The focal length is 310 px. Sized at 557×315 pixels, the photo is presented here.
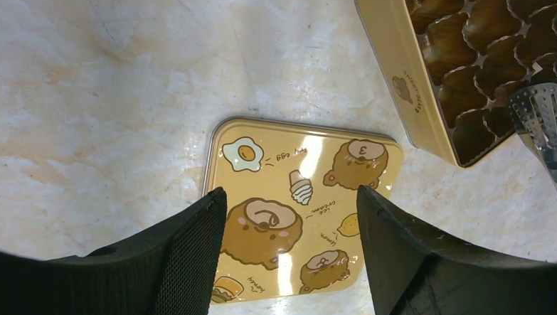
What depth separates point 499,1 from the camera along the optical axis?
0.234 m

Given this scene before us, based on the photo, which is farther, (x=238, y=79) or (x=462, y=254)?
(x=238, y=79)

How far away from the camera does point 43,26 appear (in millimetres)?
191

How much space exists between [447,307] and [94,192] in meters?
0.246

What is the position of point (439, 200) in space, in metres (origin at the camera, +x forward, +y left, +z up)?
(0.358, -0.193, -0.052)

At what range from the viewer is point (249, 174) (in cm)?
25.6

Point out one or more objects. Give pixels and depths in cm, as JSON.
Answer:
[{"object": "yellow bear-print lid", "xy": [299, 147], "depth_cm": 25.9}]

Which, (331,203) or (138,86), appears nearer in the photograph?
(138,86)

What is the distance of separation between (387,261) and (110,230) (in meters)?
0.229

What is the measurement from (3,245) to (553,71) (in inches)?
18.97

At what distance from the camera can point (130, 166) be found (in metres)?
0.238

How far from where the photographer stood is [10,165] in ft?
0.704

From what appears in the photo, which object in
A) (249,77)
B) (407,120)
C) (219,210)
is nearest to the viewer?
(219,210)

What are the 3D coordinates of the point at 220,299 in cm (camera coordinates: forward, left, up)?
(29.6, 5.5, -13.5)

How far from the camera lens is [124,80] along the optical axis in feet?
0.704

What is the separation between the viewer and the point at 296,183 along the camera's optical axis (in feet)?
0.893

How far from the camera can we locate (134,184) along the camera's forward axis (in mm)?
244
